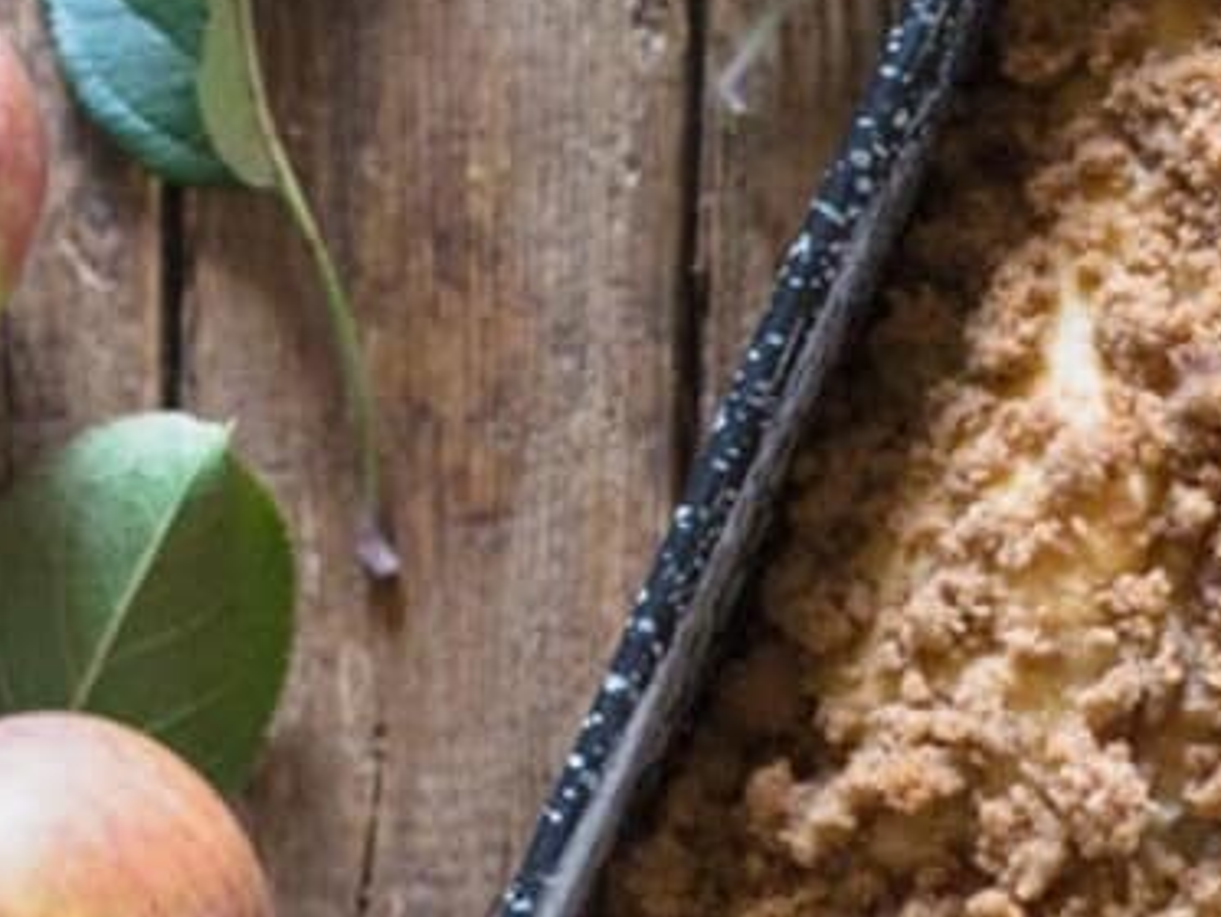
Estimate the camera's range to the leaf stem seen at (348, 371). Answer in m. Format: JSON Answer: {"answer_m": 0.665}
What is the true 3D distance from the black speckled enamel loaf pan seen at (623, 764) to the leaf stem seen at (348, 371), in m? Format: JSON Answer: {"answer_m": 0.088}
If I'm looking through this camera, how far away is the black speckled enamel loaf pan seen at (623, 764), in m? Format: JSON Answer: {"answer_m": 0.601}
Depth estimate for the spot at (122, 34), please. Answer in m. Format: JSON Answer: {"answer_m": 0.663}
